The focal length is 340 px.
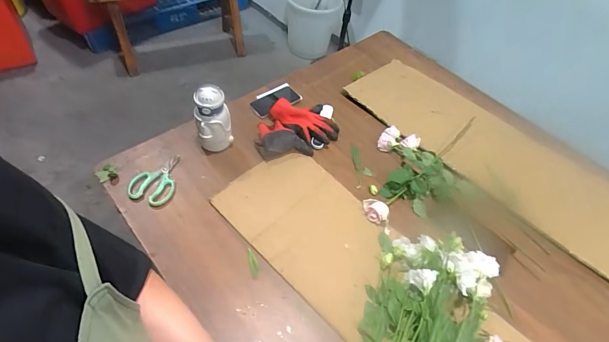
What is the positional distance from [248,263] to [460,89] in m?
0.962

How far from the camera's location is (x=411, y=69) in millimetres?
1161

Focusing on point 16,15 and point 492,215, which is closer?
point 492,215

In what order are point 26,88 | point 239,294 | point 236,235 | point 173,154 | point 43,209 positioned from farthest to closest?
1. point 26,88
2. point 173,154
3. point 236,235
4. point 239,294
5. point 43,209

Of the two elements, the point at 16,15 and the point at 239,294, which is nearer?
the point at 239,294

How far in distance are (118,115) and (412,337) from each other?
1744mm

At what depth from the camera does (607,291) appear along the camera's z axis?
770 mm

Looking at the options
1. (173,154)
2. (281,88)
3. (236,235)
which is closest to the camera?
(236,235)

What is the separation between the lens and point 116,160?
2.781 ft

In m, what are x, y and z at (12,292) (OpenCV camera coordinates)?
(-0.187, 0.078, 0.216)

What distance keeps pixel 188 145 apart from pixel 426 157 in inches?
25.64

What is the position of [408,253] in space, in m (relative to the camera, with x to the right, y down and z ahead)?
(0.231, 0.183, 0.753)

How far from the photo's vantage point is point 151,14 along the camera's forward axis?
2104 millimetres

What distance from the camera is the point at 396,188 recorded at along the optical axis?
86.8cm

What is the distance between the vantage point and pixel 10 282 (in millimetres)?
217

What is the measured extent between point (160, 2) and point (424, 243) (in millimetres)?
2124

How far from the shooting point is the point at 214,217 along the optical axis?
31.35 inches

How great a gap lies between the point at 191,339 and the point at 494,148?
3.092 feet

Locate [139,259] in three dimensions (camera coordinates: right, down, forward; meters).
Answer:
(-0.203, 0.110, 0.417)

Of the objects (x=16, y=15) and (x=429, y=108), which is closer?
(x=429, y=108)

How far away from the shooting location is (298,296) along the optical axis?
2.351ft

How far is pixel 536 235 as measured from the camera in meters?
0.830

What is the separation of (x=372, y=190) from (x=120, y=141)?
1.367 meters
